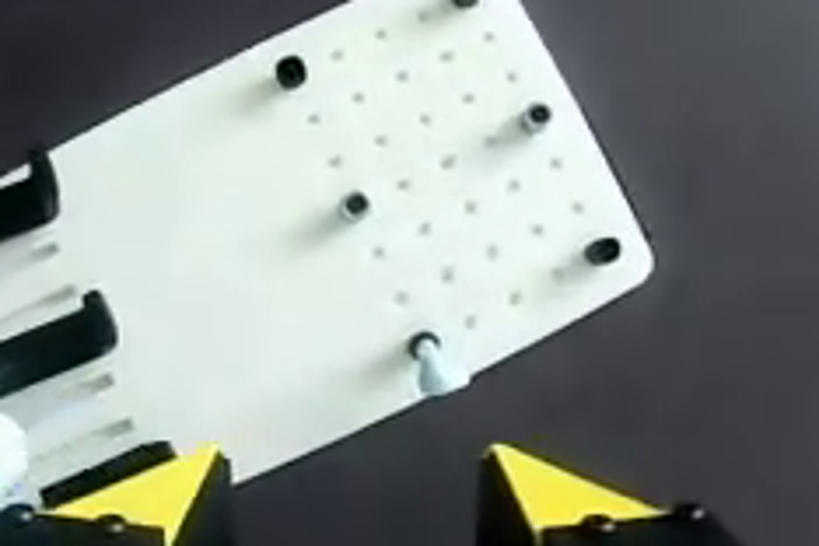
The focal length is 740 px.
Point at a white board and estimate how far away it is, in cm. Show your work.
Position in the image: (267, 313)
Opposite edges: (186, 85), (358, 429)
Size in pixels = √((358 − 186)² + (429 − 85)²) = 385 px
Real size ≈ 15.7 cm
Distance = focal length × real size ÷ size in pixels = 740 × 15.7 ÷ 385 = 30.2 cm
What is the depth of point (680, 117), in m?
0.31
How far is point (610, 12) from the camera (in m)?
0.31
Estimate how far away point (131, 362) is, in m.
0.28
